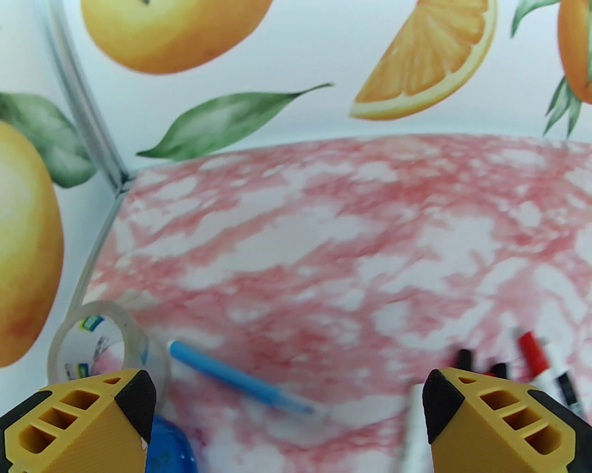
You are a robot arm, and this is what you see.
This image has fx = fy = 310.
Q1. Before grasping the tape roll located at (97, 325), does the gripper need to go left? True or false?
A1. True

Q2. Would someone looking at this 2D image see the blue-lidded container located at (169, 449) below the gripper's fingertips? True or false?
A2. True

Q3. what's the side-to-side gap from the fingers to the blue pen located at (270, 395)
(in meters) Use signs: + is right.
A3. -0.004

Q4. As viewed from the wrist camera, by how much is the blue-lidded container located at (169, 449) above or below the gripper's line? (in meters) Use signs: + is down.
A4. 0.105

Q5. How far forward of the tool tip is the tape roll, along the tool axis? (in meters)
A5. 0.105

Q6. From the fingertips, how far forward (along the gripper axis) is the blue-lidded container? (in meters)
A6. 0.015

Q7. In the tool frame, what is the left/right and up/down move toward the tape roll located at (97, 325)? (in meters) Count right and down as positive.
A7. [-0.151, 0.083]

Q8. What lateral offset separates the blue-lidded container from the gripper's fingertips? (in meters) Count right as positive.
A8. -0.069

